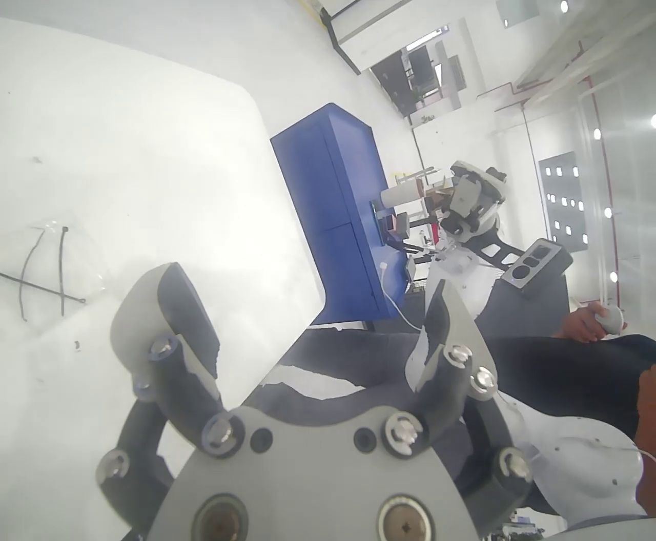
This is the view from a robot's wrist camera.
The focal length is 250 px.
point <156, 434> distance to camera: 73mm
point <299, 56> distance to camera: 2616mm
point <312, 31> distance to camera: 3132mm
point <107, 218> distance to camera: 299mm
point <342, 197> distance to camera: 695mm
